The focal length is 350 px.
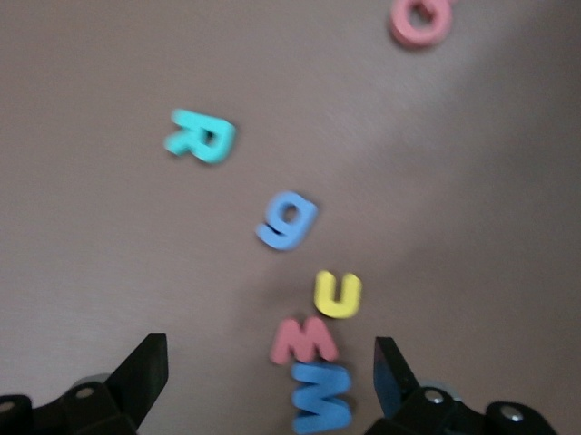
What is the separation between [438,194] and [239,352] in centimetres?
14.7

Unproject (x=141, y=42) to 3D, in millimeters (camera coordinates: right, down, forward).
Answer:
(-93, -110, 213)

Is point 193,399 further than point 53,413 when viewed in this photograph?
Yes

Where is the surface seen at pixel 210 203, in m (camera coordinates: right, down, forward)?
(-0.049, -0.011, 0.207)

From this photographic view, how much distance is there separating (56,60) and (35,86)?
21 millimetres

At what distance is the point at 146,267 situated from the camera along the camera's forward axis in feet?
0.679

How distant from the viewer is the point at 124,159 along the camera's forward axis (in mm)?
210

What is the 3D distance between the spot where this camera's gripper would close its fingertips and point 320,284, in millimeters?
49

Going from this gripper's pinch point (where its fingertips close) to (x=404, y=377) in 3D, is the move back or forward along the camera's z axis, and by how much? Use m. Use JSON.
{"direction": "back", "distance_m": 0.048}

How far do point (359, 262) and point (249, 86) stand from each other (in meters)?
0.123

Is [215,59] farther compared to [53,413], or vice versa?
[215,59]

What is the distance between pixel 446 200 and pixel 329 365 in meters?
0.116

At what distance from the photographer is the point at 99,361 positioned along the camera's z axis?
0.205m

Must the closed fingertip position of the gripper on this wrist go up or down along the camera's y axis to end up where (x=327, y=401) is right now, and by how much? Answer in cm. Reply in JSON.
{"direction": "down", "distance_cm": 3.7}

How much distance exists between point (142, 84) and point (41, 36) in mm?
71

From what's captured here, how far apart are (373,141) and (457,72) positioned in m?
0.065

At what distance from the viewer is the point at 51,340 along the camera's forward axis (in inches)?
8.14

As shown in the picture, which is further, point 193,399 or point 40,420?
point 193,399

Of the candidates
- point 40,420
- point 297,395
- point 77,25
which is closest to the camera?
point 40,420

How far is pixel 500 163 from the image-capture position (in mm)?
202

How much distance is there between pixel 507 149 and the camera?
20.2 cm

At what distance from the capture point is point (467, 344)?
0.198 metres

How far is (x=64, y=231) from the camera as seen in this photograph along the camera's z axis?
0.209 metres

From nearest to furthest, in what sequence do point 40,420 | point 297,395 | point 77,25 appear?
point 40,420
point 297,395
point 77,25

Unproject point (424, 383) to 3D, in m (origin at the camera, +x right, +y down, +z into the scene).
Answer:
(0.074, 0.092, 0.197)

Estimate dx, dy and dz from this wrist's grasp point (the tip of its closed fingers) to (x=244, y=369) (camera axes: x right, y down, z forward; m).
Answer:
(-0.018, 0.023, 0.038)

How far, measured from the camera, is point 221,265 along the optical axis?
0.205 meters
